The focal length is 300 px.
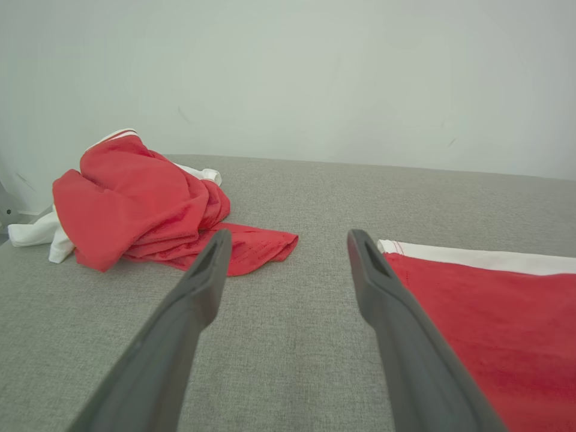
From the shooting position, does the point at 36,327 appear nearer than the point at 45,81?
Yes

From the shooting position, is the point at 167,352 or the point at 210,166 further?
the point at 210,166

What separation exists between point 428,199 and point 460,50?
1.108 ft

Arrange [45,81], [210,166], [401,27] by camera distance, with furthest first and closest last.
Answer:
[45,81], [401,27], [210,166]

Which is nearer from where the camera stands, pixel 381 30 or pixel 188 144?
pixel 381 30

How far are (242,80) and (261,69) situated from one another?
42 mm

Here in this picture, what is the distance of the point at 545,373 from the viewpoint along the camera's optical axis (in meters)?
0.193

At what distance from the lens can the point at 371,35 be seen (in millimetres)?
497

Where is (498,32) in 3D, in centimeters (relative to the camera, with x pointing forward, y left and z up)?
(48.4, -36.1, 31.5)

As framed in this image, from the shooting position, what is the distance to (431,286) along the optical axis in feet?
0.782

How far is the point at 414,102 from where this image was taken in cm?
55.6

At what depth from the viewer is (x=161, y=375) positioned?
61 millimetres

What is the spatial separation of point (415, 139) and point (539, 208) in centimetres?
28.5

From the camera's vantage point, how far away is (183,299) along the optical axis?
7.7cm

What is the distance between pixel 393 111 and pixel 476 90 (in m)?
0.153

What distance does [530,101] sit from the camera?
21.37 inches

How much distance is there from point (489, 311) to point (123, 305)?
280 millimetres

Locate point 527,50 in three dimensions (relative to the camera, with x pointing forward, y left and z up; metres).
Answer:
(0.497, -0.422, 0.293)

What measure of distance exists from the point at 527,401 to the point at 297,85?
0.533m

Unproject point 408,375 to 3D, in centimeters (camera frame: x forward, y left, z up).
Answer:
(6.3, -2.5, -3.4)

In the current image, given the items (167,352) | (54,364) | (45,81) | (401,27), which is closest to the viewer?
(167,352)

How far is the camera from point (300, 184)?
374mm

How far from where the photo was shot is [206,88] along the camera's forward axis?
1.831ft
